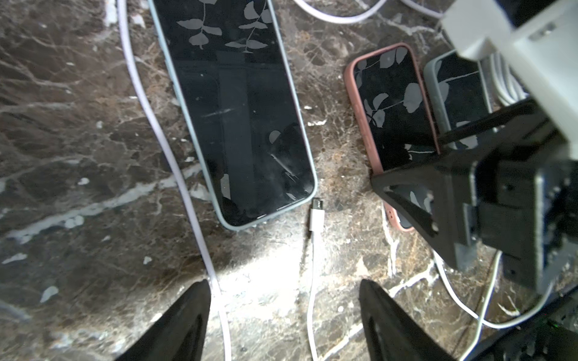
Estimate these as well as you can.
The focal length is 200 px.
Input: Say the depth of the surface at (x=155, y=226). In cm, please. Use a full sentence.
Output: Seen from the camera, the surface at (x=155, y=226) lies at a depth of 12.3 cm.
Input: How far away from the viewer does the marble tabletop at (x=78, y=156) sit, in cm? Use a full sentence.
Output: From the viewpoint of this photo, the marble tabletop at (x=78, y=156) is 11.0 cm away.
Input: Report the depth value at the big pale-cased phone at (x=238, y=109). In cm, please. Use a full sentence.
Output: The depth at the big pale-cased phone at (x=238, y=109) is 13.4 cm.
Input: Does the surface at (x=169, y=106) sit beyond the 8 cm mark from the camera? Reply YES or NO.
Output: YES
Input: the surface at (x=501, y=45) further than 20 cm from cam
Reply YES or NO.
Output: NO
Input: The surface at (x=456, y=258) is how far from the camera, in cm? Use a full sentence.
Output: From where the picture was taken, the surface at (x=456, y=258) is about 11.7 cm away.
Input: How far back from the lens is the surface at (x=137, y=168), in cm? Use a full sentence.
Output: From the viewpoint of this photo, the surface at (x=137, y=168) is 12.0 cm away.
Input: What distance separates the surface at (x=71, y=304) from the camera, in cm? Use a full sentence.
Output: The camera's distance to the surface at (x=71, y=304) comes out to 10.9 cm.
